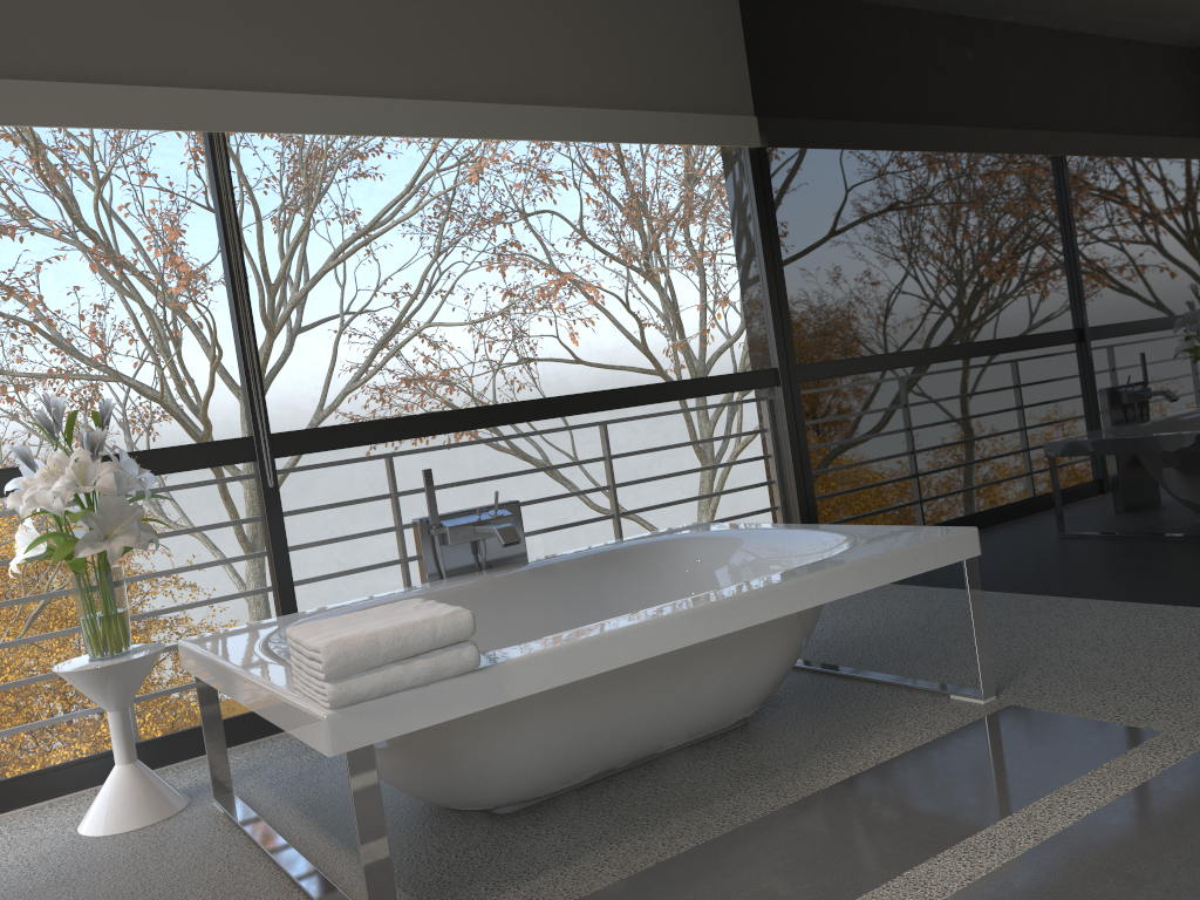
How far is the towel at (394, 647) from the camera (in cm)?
214.6
